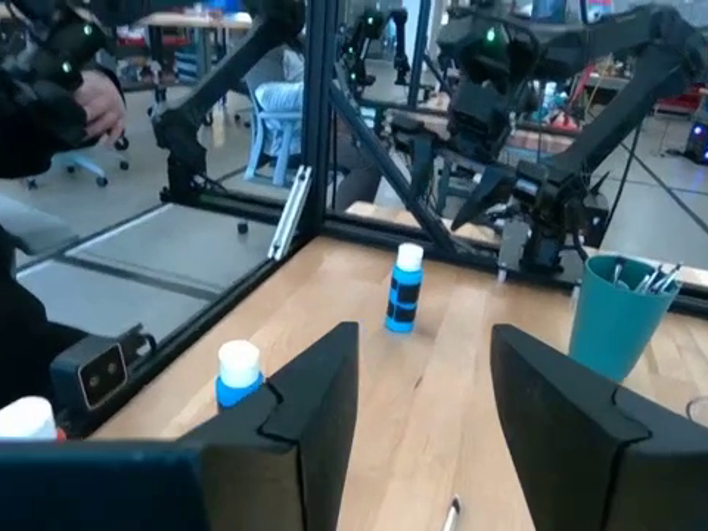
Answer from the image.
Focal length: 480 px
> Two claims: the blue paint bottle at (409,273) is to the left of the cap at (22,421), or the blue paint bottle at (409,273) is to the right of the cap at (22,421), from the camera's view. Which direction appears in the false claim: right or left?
left
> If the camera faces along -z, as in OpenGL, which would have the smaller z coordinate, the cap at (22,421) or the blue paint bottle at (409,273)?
the blue paint bottle
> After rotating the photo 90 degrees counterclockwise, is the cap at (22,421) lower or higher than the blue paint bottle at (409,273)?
lower
